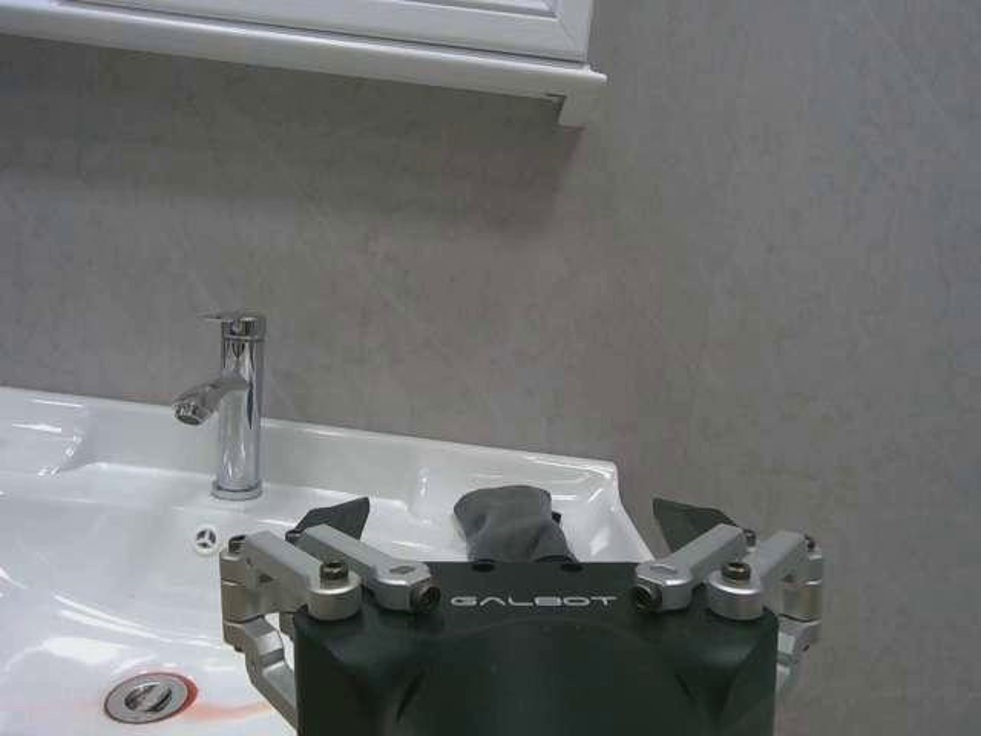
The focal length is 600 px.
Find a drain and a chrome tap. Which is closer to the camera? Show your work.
Drain: at (147, 698), depth ≈ 48.2 cm
Chrome tap: at (235, 402), depth ≈ 58.3 cm
Compare the depths: 48.2 < 58.3
Closer to the camera: drain
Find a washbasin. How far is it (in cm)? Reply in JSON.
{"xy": [92, 508], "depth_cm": 56.1}
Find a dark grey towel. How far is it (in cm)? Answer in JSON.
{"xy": [509, 526], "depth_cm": 50.7}
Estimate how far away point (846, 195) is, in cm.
63.5
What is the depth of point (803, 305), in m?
0.65
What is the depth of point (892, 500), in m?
0.67
